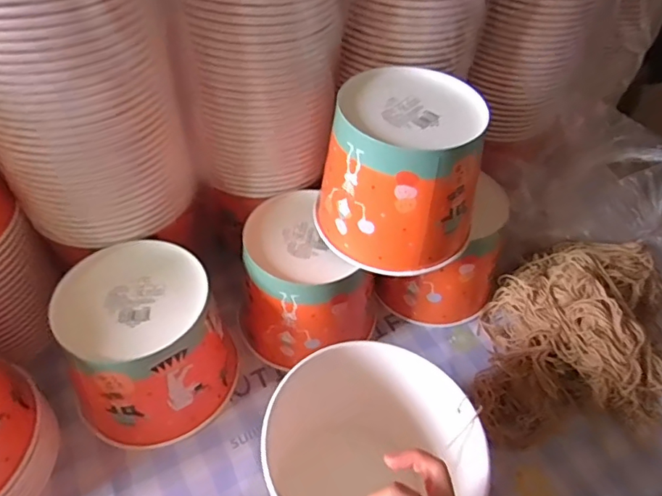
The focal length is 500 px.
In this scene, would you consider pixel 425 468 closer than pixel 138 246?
Yes

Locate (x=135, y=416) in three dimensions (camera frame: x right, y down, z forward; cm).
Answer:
(-17.4, 15.0, 46.0)

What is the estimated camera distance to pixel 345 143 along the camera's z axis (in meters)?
0.422

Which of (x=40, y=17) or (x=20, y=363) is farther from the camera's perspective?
(x=20, y=363)

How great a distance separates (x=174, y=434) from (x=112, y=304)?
0.137 meters

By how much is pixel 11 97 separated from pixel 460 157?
334 mm

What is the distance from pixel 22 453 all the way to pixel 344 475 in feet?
0.929

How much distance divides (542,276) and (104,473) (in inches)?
19.76

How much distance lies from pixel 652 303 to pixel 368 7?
48.6 cm

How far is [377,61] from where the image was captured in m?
0.501

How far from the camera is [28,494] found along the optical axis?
44.1 centimetres

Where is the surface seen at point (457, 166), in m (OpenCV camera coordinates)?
(0.104, -0.067, 0.409)

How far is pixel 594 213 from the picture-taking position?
2.156ft

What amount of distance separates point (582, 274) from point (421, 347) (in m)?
0.200

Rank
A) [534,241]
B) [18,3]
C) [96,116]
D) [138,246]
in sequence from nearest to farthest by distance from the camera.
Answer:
[18,3] → [96,116] → [138,246] → [534,241]

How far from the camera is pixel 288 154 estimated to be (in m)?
0.511

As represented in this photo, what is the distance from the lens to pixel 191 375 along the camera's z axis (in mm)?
463

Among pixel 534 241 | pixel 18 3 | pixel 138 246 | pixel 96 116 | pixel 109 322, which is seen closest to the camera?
pixel 18 3

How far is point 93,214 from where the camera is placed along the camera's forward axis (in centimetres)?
47.3

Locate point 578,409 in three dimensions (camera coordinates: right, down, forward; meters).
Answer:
(0.266, 0.173, 0.539)

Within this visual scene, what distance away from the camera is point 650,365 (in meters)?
0.536

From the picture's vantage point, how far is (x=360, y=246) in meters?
0.472

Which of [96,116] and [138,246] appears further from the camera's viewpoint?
[138,246]
